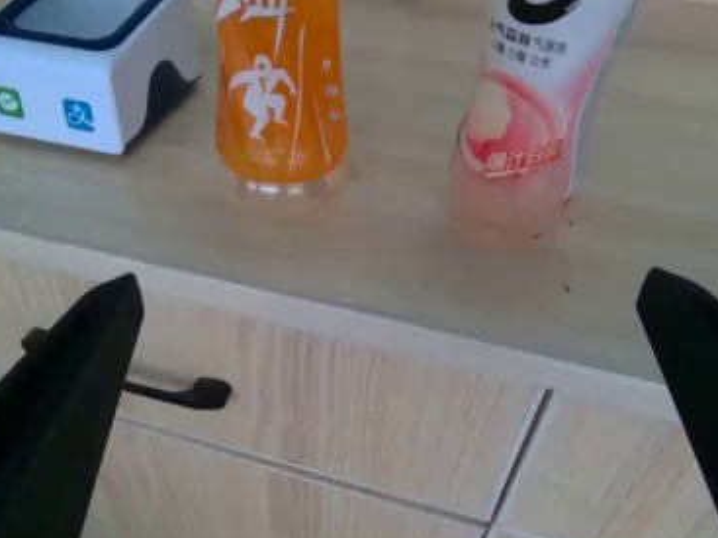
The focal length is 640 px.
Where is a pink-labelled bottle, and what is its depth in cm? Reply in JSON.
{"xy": [560, 8], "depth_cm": 24.3}
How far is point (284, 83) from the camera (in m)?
0.299
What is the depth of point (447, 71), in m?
0.464
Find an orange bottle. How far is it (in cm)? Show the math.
Location: (282, 104)
Edges: (220, 81), (342, 76)
Apparent size = sqrt((342 - 220)^2 + (81 - 76)^2) = 122 px
Physical size ≈ 5.9 cm
Depth = focal length * physical size / apparent size = 640 * 5.9 / 122 = 31.0 cm
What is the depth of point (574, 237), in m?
0.346
